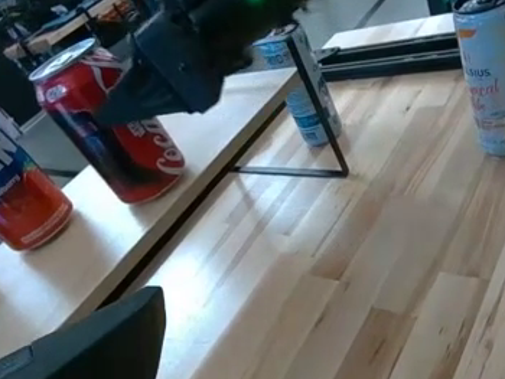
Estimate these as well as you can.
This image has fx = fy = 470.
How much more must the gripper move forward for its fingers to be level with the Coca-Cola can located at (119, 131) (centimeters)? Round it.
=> 26
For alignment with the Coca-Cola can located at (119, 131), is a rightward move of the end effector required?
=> No
